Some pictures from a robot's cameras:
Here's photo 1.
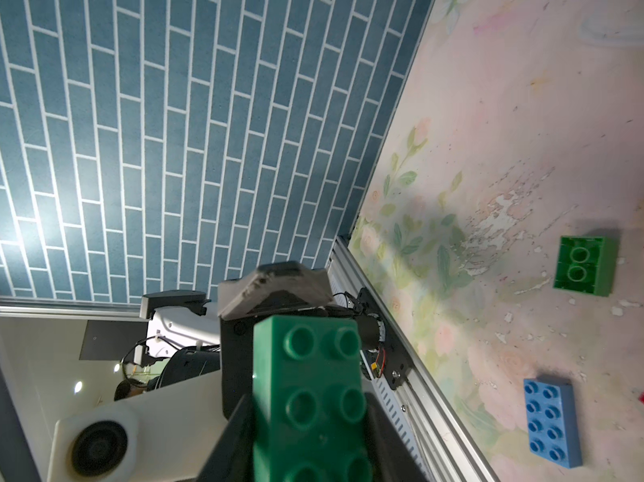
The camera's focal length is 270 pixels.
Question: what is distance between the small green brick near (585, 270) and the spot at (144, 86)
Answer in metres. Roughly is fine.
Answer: 0.69 m

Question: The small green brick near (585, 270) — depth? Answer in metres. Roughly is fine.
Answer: Roughly 0.26 m from the viewpoint.

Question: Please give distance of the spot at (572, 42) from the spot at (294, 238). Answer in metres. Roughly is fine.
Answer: The distance is about 0.58 m.

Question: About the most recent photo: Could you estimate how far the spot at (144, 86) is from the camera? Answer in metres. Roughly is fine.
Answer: Roughly 0.51 m from the viewpoint.

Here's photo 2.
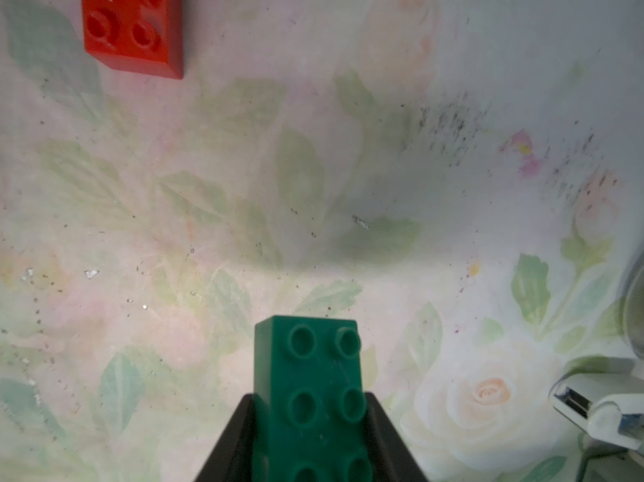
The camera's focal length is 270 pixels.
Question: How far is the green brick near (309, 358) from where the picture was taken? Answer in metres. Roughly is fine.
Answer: Approximately 0.07 m.

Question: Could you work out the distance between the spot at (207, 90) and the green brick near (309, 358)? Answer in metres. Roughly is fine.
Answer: Around 0.13 m, point to point.

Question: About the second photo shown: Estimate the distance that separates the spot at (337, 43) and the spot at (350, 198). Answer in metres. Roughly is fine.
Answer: It comes to 0.07 m.

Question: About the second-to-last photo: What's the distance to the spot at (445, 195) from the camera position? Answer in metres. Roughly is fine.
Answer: Somewhere near 0.44 m.

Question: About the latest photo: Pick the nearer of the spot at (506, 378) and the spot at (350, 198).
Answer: The spot at (350, 198) is closer to the camera.

